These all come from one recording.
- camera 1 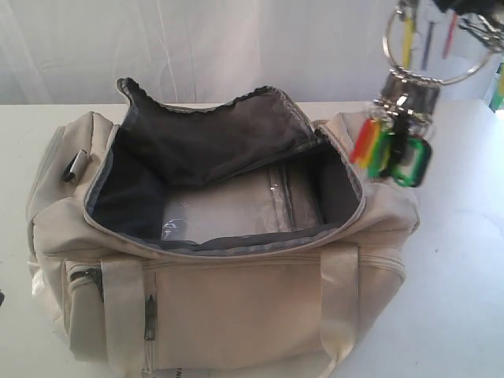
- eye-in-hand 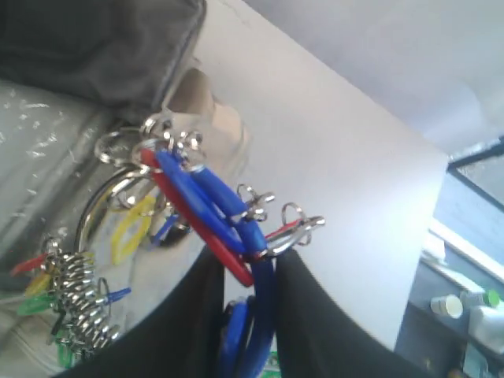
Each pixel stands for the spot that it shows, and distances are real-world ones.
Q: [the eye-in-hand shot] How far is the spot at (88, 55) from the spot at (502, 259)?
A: Approx. 167.4 cm.
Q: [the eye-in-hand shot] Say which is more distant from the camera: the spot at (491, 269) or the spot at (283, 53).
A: The spot at (491, 269).
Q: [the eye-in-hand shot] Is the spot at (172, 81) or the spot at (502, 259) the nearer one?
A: The spot at (172, 81).
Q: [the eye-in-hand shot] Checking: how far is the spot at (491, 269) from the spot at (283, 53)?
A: Approx. 133.7 cm.
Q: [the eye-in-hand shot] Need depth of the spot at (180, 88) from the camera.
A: Approx. 42.0 cm.
